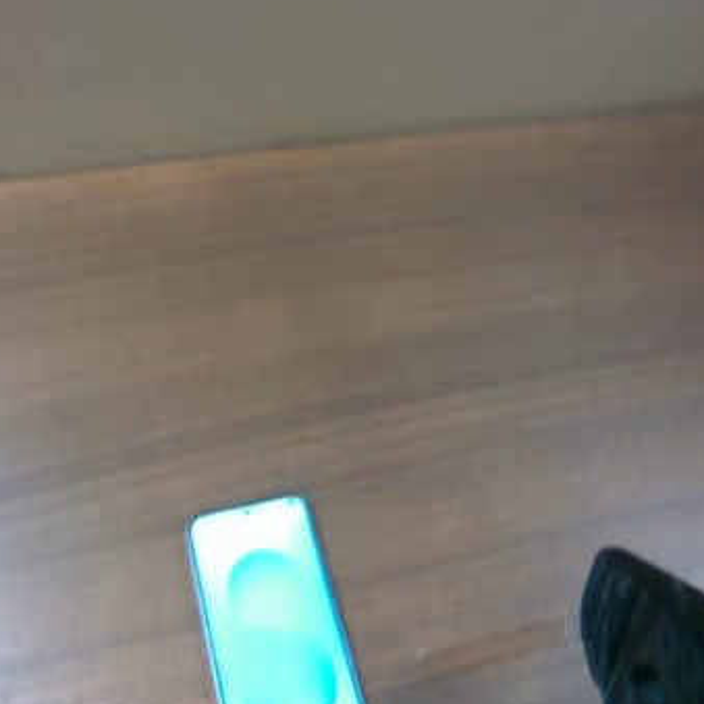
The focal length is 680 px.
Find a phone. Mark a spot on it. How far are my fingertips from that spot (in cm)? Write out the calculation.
Where the fingertips would meet: at (260, 580), depth ≈ 9.5 cm
Phone: at (281, 661), depth ≈ 35.0 cm
Forward = object depth - fingertip depth = 35.0 - 9.5 = 25.5 cm
Right of the fingertips ≈ 0.8 cm
Down from the fingertips ≈ 13.3 cm
Total distance = √(forward² + right² + down²) = √(25.5² + 0.8² + 13.3²) = 28.8 cm
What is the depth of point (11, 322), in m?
0.45
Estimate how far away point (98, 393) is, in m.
0.43
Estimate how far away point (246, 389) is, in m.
0.44
